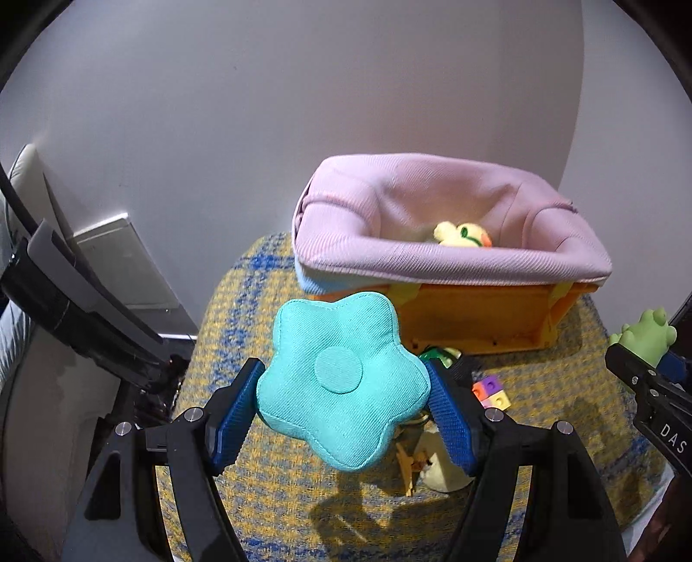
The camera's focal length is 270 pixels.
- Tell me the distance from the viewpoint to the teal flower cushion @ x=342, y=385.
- About 4 in.
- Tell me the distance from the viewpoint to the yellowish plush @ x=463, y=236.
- About 11 in.
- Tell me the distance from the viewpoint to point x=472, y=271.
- About 6 in.
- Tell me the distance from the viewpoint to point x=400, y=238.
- About 12 in.
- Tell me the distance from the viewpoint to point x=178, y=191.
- About 16 in.
